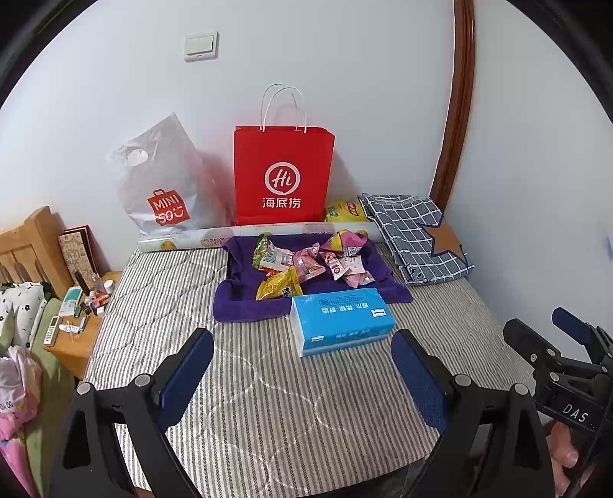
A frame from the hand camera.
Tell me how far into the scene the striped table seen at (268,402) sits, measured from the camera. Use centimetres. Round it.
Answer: approx. 29 centimeters
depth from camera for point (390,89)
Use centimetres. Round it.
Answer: approx. 51 centimeters
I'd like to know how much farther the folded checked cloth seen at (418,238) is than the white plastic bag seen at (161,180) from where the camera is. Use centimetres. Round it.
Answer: approx. 18 centimeters
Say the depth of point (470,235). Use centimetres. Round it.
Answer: approx. 63 centimeters
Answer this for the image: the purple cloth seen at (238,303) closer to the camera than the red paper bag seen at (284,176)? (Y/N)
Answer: Y
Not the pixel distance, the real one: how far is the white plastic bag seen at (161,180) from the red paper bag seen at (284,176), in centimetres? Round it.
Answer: approx. 28 centimeters
